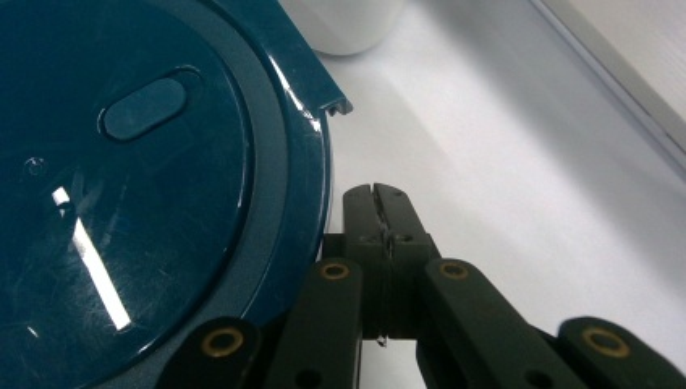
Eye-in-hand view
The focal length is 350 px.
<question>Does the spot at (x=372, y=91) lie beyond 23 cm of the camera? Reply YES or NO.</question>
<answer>NO</answer>
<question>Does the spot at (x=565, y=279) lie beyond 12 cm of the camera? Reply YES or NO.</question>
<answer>YES</answer>
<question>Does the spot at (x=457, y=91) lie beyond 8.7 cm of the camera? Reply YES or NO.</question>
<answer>YES</answer>
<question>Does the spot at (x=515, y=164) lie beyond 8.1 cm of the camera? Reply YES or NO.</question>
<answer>YES</answer>
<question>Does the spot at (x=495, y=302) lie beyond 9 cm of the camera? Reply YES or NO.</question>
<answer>NO</answer>
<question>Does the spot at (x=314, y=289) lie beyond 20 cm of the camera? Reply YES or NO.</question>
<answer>NO</answer>
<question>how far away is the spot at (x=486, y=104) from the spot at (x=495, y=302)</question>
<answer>~12.9 cm</answer>
